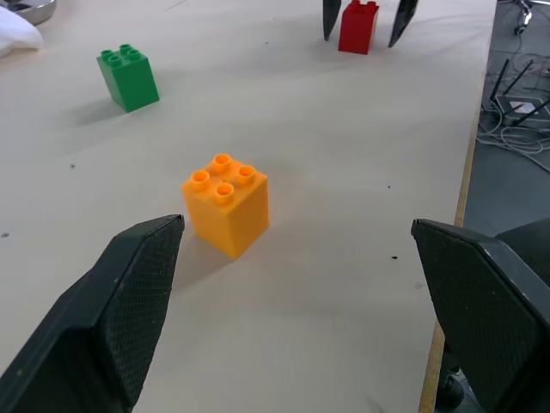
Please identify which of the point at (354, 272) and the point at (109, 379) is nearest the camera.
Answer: point at (109, 379)
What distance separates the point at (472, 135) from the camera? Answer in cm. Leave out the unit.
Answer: 25.0
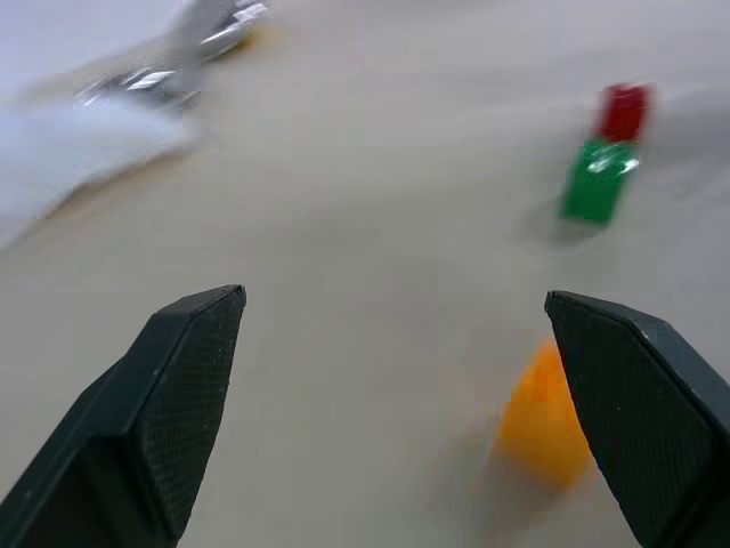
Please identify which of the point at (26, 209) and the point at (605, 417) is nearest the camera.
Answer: point at (605, 417)
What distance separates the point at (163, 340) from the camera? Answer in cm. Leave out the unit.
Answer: 6.9
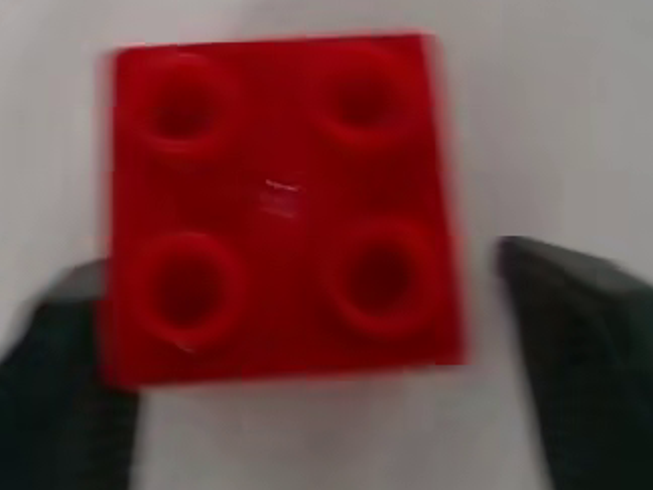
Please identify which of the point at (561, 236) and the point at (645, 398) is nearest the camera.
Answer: point at (645, 398)
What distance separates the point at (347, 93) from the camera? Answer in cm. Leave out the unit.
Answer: 8.3
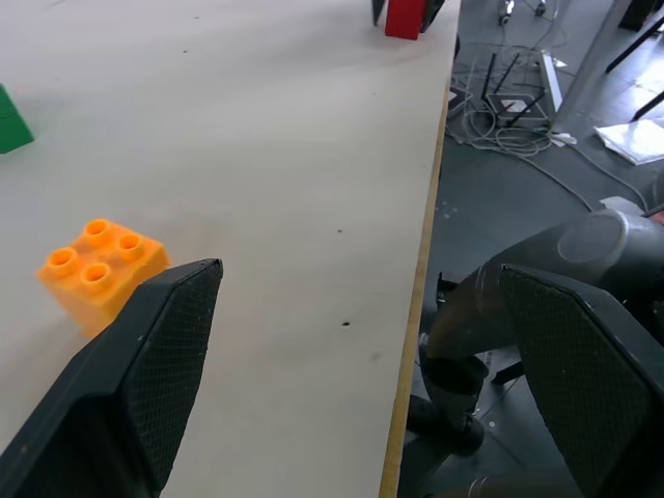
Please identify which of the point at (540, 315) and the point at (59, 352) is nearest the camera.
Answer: point at (540, 315)
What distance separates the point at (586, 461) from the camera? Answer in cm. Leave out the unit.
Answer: 7.0
